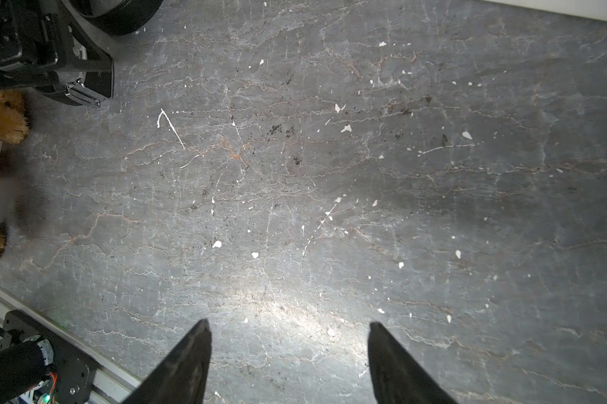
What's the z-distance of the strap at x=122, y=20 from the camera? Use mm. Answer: 320mm
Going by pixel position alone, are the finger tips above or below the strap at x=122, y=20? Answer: below
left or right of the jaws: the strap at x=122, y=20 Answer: left
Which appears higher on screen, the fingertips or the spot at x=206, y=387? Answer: the fingertips
